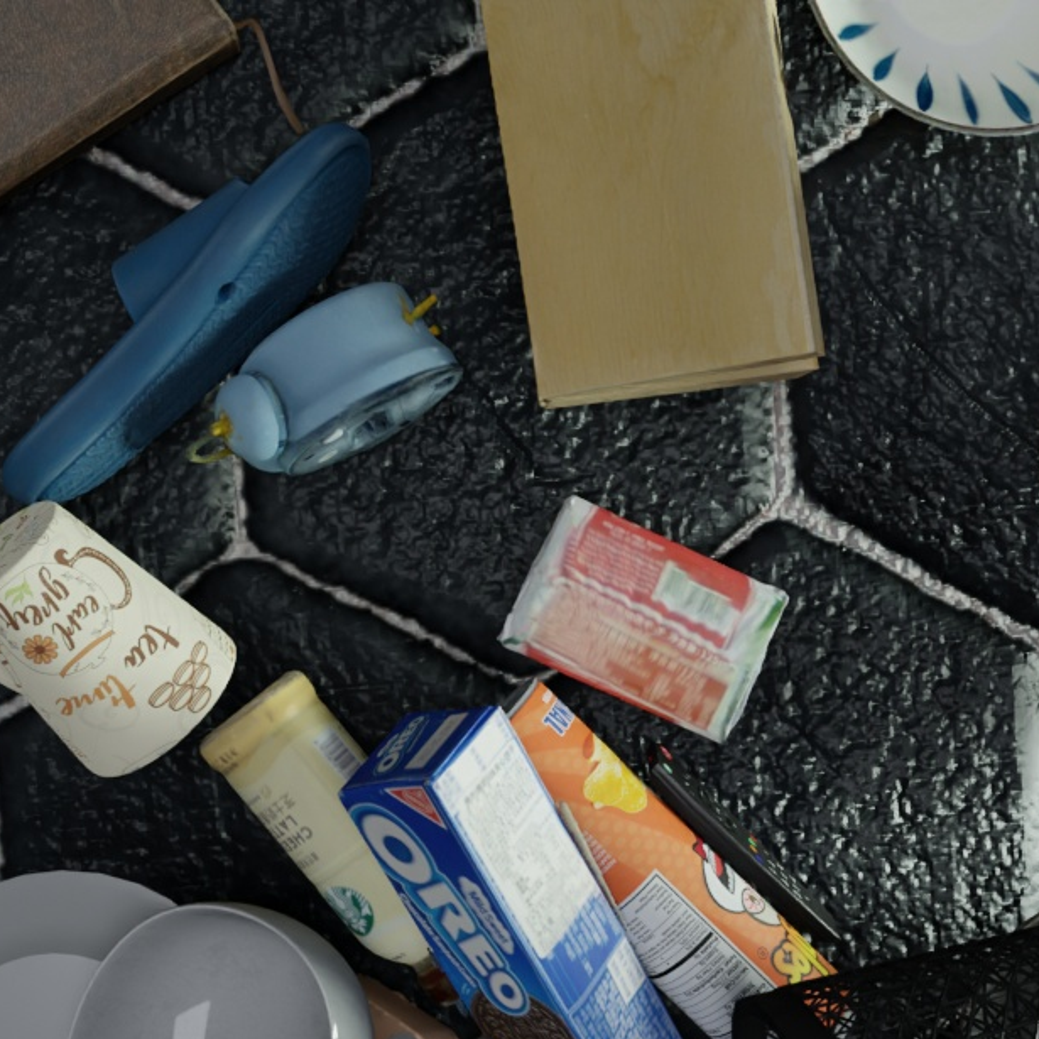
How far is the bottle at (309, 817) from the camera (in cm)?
69.6
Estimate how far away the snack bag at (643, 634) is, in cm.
71.3
